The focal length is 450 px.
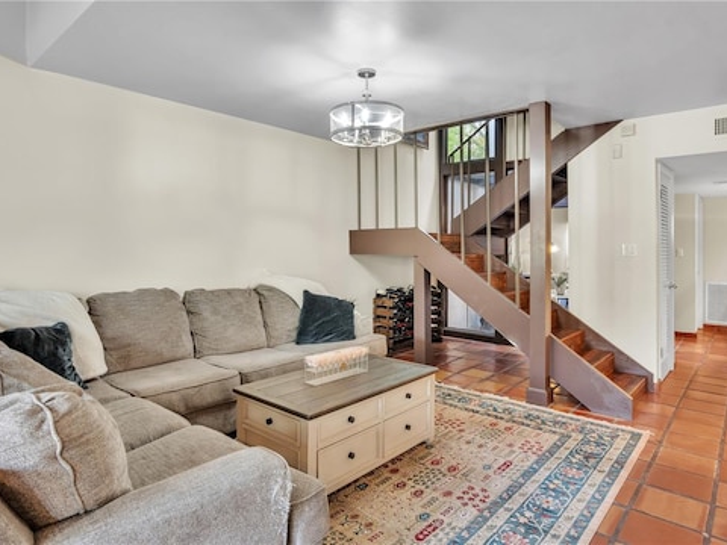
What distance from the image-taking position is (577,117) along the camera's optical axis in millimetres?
3931

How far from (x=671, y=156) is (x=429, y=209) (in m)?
2.90

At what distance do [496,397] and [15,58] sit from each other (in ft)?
13.4

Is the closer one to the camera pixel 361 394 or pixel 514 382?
pixel 361 394

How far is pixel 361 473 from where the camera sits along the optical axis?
2.34m

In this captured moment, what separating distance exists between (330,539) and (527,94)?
319cm

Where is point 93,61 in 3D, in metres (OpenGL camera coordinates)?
(-1.68, 1.32, -2.87)

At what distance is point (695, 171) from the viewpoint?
449 cm

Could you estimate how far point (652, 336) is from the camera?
396cm

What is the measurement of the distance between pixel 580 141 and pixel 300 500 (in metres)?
4.07

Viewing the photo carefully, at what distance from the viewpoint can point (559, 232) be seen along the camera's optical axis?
7.66m

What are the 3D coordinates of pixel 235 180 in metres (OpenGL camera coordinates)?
(-1.15, 0.82, -4.11)

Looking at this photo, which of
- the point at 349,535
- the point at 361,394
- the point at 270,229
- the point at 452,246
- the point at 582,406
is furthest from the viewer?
the point at 452,246

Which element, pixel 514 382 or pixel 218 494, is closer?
pixel 218 494

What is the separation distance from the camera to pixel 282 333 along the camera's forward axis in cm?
390

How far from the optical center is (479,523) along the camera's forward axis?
200 cm

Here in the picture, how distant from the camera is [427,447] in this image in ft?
9.05

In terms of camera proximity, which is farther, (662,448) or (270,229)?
(270,229)

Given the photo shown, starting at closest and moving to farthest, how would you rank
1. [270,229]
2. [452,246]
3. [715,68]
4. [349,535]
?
[349,535] → [715,68] → [270,229] → [452,246]

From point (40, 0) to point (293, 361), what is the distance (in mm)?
2722

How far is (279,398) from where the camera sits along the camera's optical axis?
2306 mm

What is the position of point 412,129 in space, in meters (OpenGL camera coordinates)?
(0.48, 1.39, -4.41)

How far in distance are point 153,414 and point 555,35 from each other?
9.36 ft
